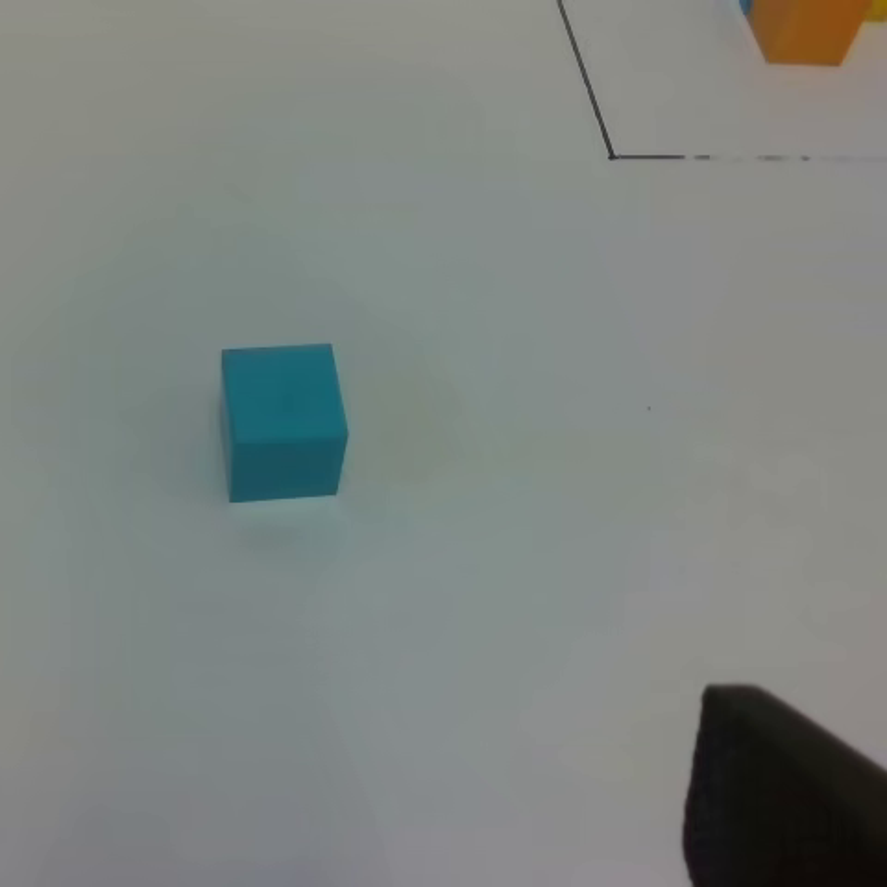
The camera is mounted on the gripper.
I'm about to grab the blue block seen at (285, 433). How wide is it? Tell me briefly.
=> Maybe 4.0 centimetres.
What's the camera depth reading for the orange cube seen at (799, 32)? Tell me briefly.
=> Approximately 54.8 centimetres.
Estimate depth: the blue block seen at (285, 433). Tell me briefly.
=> Around 37.0 centimetres.
